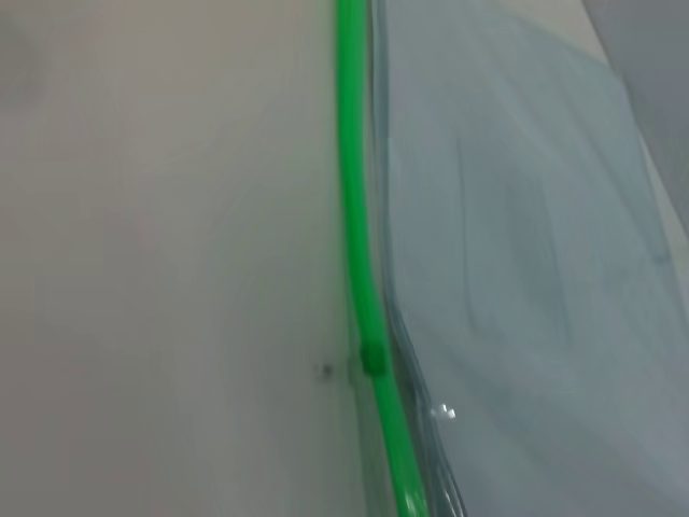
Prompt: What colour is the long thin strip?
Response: Bright green

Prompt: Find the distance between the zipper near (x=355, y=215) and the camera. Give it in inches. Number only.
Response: 10.2

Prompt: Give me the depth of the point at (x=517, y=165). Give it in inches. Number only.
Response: 13.1

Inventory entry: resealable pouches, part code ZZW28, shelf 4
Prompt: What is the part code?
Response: ZZW28

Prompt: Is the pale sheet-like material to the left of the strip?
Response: No, the pale bluish sheet-like material is to the right of the strip.

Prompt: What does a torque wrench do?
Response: It tightens a fastener to a set amount of torque.

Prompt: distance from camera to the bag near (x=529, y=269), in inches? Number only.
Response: 12.2

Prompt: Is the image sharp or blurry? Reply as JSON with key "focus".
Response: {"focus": "blurry"}

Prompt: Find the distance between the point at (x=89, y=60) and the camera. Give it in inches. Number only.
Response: 8.4

